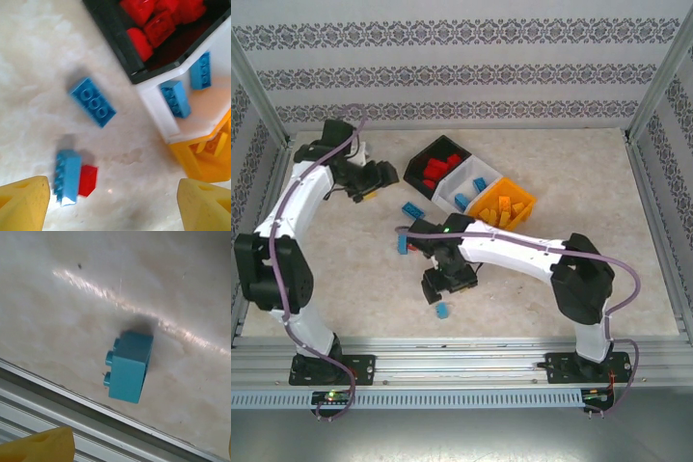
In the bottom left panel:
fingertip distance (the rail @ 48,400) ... 5.9 in
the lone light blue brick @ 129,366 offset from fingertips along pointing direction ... 1.8 in
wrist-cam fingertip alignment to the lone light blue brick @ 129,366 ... 0.5 in to the left, 0.2 in up
